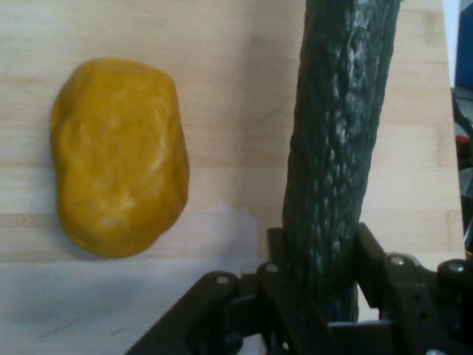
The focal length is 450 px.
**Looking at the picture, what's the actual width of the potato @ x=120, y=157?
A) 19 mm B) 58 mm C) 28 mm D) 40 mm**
B

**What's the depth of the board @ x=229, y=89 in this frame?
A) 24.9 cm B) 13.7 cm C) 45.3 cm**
A

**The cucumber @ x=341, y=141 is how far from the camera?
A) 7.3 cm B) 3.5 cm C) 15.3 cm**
C

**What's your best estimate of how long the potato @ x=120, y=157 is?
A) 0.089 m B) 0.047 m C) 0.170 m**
A

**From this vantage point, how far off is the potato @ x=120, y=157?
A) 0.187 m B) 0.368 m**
A

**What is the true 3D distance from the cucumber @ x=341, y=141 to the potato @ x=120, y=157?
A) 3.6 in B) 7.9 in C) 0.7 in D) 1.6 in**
A

